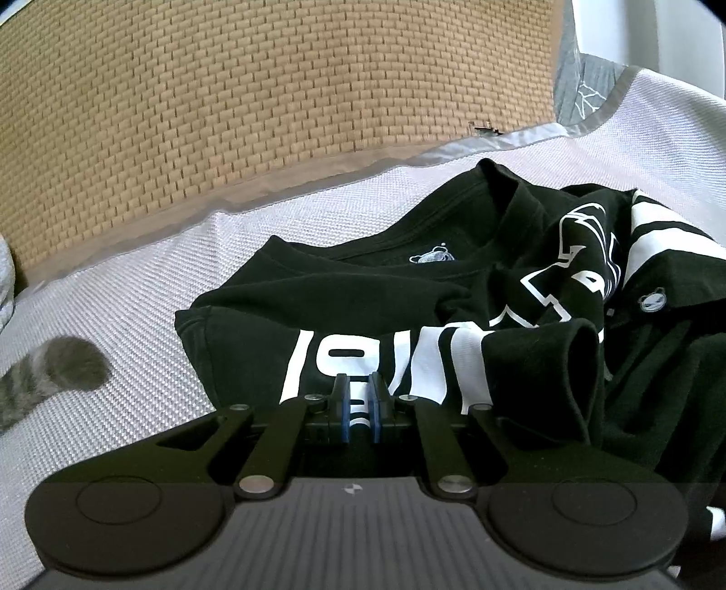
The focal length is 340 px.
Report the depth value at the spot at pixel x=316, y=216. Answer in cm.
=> 29.2 cm from the camera.
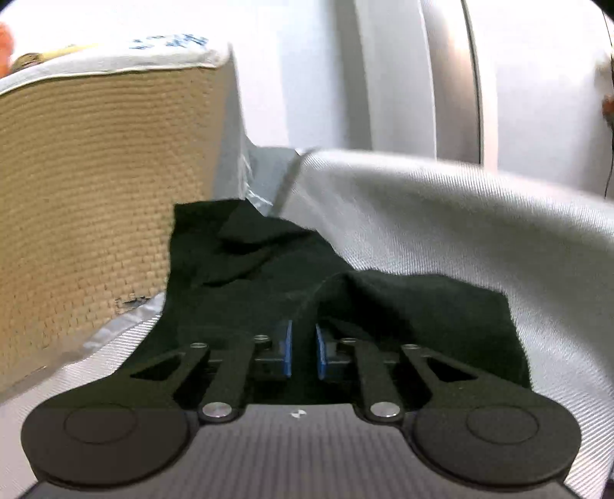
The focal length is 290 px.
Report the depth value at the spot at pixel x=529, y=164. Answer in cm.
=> 61.2 cm from the camera.
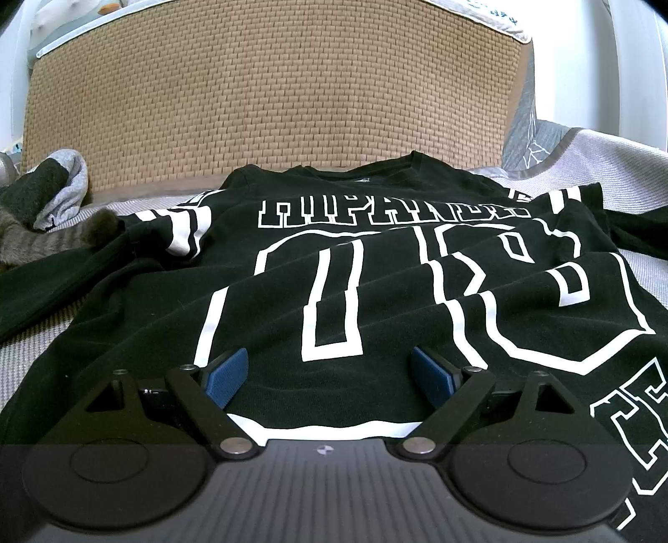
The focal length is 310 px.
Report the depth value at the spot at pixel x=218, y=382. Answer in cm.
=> 10.4 cm from the camera.
